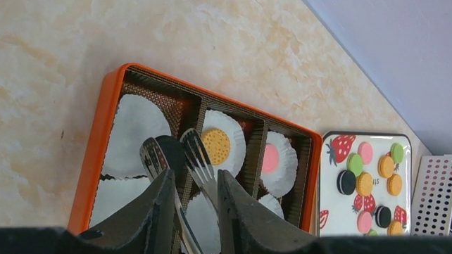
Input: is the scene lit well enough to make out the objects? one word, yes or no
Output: Yes
Input: What side-to-side motion aligns the claw with the orange cookie near <216, 146>? Roughly is fine.
Output: right 1 inch
Input: Need the left-right offset of the orange box near <91, 170> wrt the fingertips. Roughly is fine.
Output: left 4 inches
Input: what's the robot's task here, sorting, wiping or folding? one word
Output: Sorting
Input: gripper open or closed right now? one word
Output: Open
Input: What is the forward (approach-axis) distance from the jaw tips to the orange cookie near <216, 146>? Roughly is fine.
Output: approx. 7 inches
Input: Work out how far the orange box near <91, 170> is from the camera's viewpoint. Roughly is fine.
Output: approx. 12 inches
